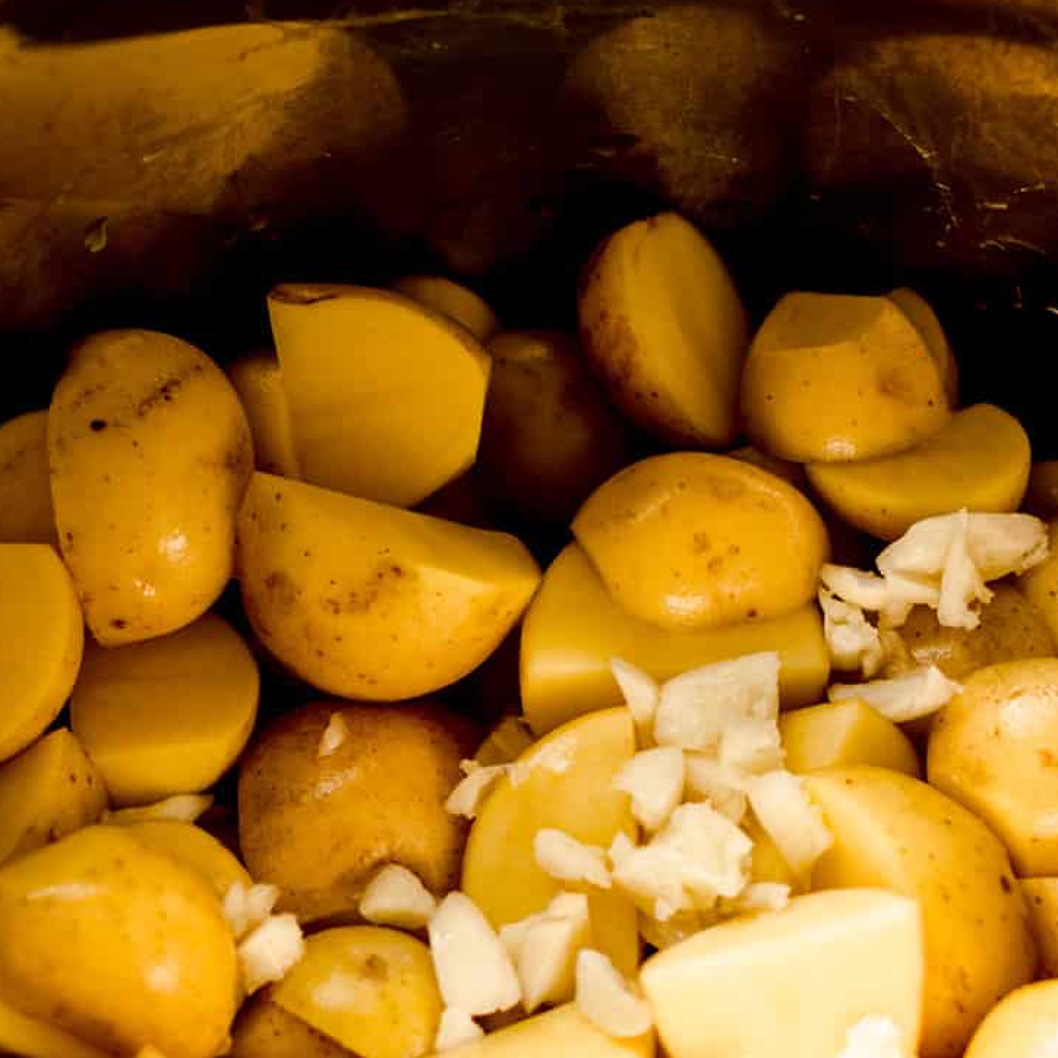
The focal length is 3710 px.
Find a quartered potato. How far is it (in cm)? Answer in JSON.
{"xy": [660, 651], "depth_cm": 56.7}
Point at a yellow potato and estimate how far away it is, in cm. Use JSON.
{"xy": [145, 482], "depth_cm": 54.2}
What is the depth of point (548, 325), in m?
0.60
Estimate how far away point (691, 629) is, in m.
0.57
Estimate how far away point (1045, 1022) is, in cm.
50.3
